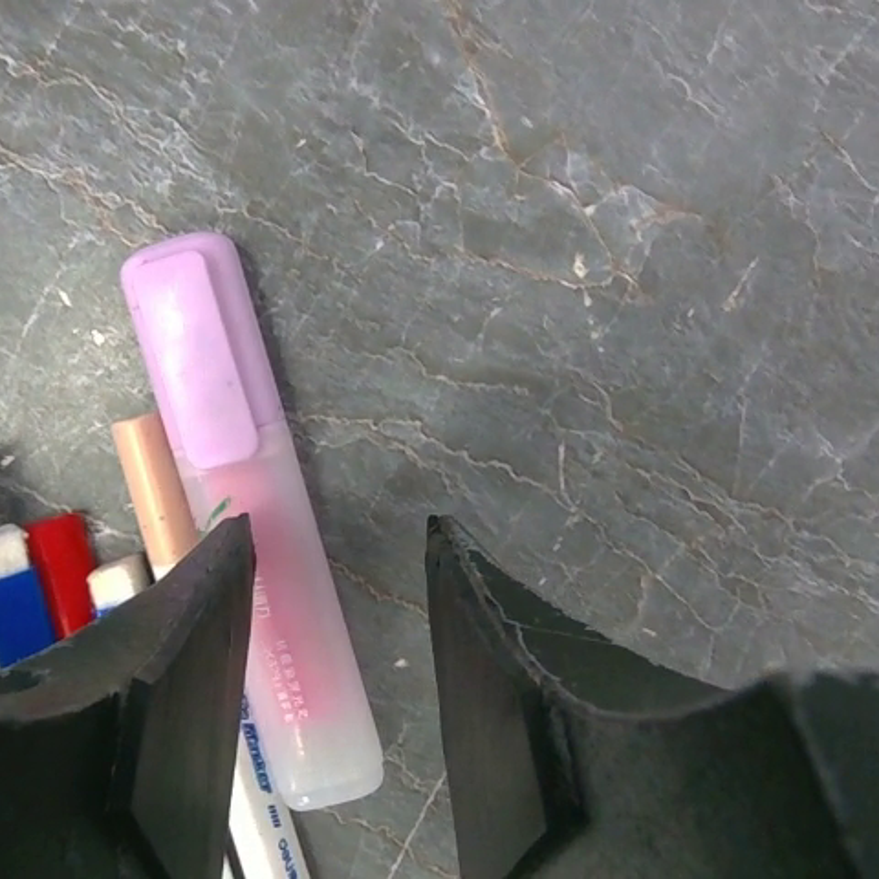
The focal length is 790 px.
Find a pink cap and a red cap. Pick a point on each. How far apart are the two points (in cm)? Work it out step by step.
Pink cap: pixel (182, 275), depth: about 14.7 cm
Red cap: pixel (57, 535), depth: about 15.9 cm
Gap in the image plane: about 5.7 cm
Depth gap = 15.9 - 14.7 = 1.2 cm
Total distance = sqrt(gap in the image plane^2 + depth gap^2) = sqrt(5.7^2 + 1.2^2) = 5.8 cm
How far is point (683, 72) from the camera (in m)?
0.159
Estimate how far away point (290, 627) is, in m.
0.155
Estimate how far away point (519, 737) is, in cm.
6.6
